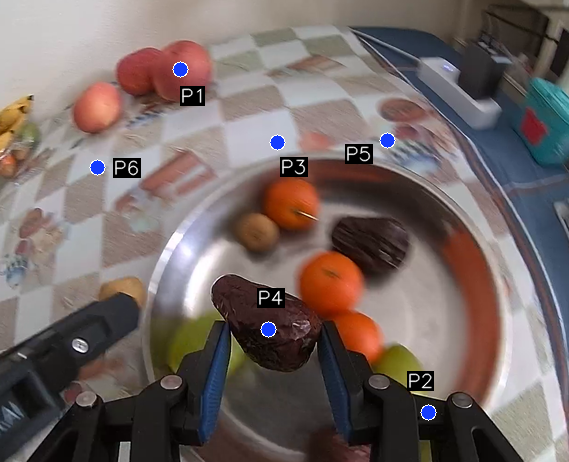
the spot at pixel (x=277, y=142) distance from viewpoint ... 0.25 metres
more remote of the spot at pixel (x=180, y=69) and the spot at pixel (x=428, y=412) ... The spot at pixel (x=180, y=69)
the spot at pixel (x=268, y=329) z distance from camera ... 0.10 metres
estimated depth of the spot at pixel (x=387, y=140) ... 0.24 metres
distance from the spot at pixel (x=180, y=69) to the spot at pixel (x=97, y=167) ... 0.14 metres
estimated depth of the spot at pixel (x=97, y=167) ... 0.26 metres
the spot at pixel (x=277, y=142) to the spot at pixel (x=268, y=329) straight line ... 0.19 metres
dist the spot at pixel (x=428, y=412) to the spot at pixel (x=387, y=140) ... 0.23 metres
